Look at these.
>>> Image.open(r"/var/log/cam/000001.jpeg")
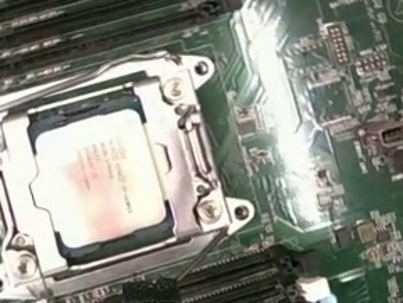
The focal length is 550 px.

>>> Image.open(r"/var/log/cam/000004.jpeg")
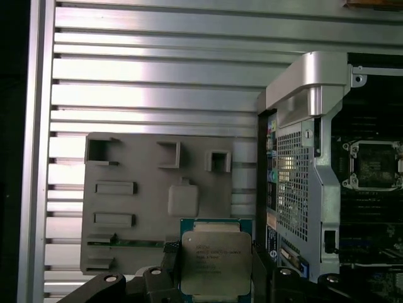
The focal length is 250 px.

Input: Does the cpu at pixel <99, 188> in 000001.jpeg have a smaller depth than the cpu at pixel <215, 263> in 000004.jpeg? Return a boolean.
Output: false
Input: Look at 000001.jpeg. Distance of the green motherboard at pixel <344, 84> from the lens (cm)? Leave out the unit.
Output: 22.1
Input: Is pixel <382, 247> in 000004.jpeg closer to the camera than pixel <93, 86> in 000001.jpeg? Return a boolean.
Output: false
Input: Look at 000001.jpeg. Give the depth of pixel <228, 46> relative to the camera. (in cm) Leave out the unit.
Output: 21.0
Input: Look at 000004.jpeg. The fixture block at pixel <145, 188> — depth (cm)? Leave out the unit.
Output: 37.2
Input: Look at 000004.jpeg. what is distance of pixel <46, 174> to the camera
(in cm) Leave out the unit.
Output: 37.2
